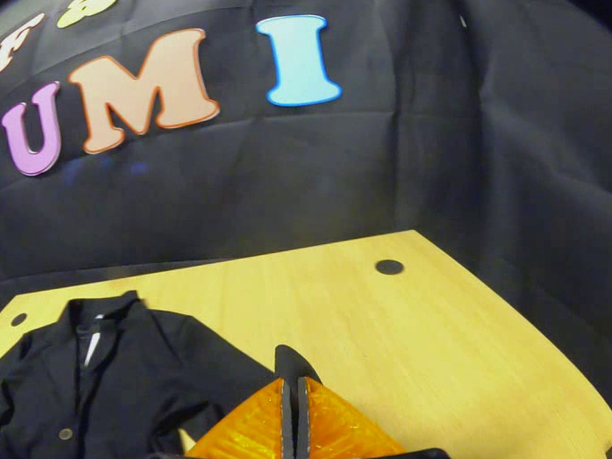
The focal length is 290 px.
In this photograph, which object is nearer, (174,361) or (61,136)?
(174,361)

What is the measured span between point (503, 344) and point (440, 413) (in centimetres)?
16.0

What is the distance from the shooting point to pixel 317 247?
65.3 centimetres

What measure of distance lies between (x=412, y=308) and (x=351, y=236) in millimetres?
369

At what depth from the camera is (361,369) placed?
30.2 centimetres

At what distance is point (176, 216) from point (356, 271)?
1.538 ft

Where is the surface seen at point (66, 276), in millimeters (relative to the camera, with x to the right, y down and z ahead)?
(-750, 126, 692)

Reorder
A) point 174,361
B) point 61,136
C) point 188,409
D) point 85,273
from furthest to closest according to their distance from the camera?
point 85,273
point 61,136
point 174,361
point 188,409

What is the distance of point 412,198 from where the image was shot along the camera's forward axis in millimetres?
742

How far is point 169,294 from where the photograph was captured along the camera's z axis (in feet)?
1.667

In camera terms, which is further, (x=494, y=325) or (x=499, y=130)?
(x=499, y=130)

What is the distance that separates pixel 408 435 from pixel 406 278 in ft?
1.065

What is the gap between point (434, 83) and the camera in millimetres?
632

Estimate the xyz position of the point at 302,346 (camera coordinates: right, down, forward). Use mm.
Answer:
(-2, 168, 351)

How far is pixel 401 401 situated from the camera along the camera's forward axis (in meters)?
0.251

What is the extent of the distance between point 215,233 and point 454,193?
2.158 feet

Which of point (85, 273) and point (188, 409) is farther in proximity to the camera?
point (85, 273)

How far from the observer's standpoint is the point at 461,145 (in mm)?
703

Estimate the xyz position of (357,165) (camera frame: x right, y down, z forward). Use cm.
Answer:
(12.5, -18.1, 69.9)

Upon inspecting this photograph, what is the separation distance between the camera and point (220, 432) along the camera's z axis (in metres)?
0.078

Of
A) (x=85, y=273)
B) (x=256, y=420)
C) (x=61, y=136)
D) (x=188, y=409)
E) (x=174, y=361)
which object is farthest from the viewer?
(x=85, y=273)

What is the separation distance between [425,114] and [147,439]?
88.6 cm

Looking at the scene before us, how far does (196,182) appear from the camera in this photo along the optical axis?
68.1 centimetres
